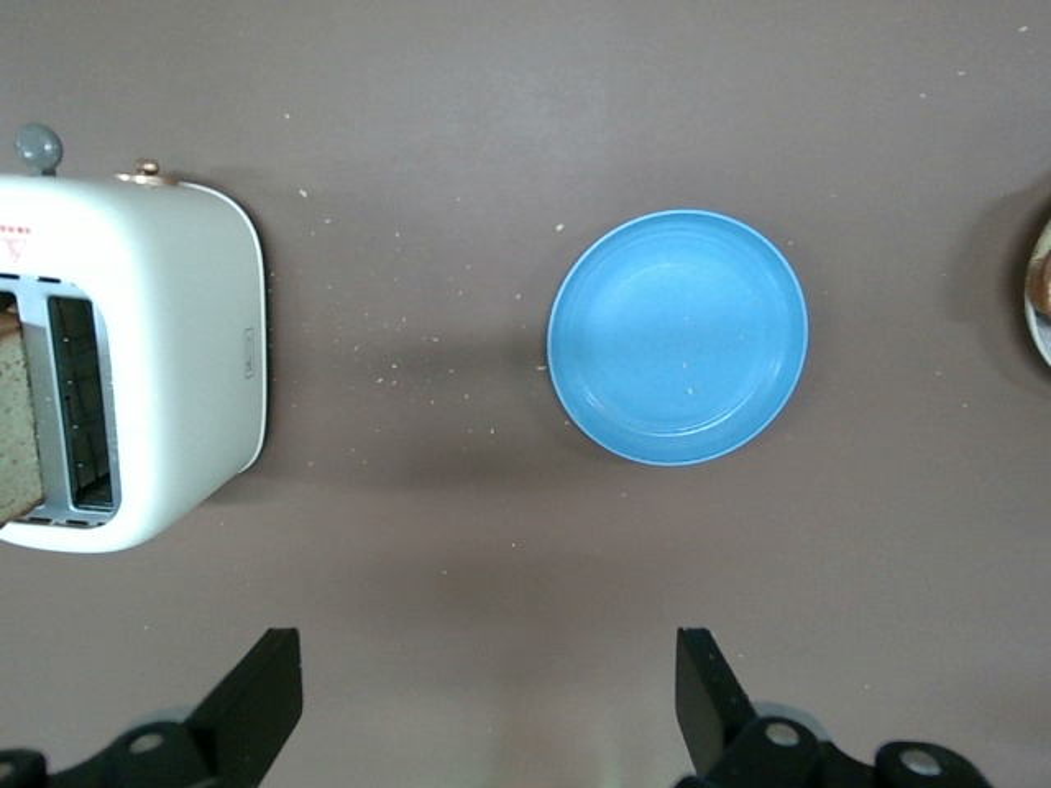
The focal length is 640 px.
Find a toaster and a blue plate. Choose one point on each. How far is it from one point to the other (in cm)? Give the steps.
Toaster: pixel (133, 286), depth ~ 34.5 cm
Blue plate: pixel (677, 332), depth ~ 50.3 cm
Gap across the image ~ 33.3 cm
Depth gap = 50.3 - 34.5 = 15.8 cm
Total distance = sqrt(gap across the image**2 + depth gap**2) = sqrt(33.3**2 + 15.8**2) = 36.9 cm
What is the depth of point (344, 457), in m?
0.542
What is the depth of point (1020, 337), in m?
0.507
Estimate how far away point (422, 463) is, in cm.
54.3
